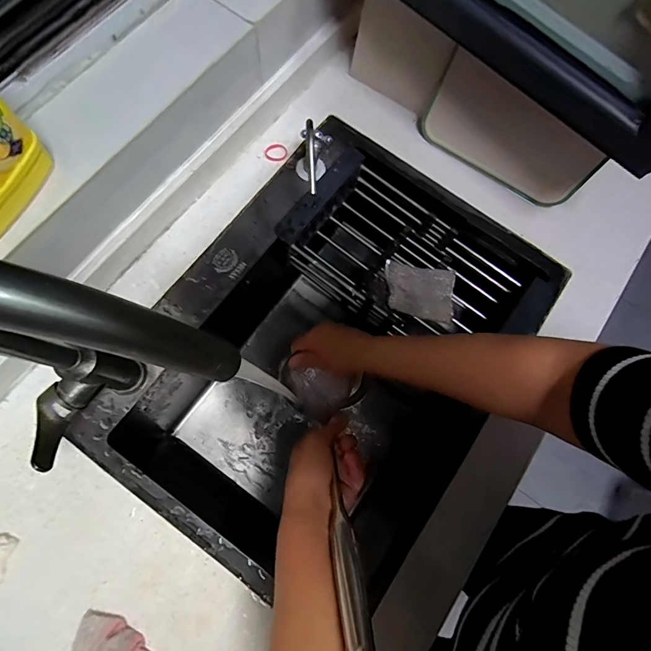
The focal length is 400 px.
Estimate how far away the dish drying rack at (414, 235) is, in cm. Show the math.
Endpoints: (317, 182), (496, 325)
Real size: about 36.0 cm
Size in the image = sqrt((496 - 317)^2 + (325 - 182)^2) = 229 px
Distance from the camera = focal length * real size / size in the image = 400 * 36.0 / 229 = 62.9 cm
